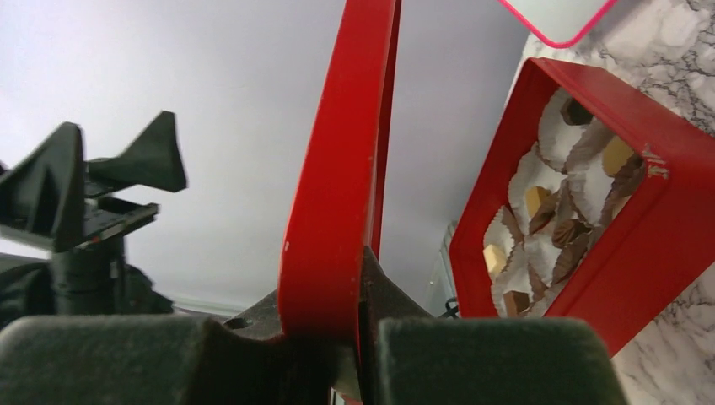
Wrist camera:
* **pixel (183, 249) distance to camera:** 74.3 centimetres
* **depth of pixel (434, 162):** 62.6 centimetres
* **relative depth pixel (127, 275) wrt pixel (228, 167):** -30.4 centimetres
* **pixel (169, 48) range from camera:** 56.1 centimetres
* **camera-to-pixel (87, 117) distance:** 62.0 centimetres
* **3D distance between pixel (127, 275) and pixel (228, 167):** 33.3 centimetres
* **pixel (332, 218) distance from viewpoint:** 6.7 centimetres
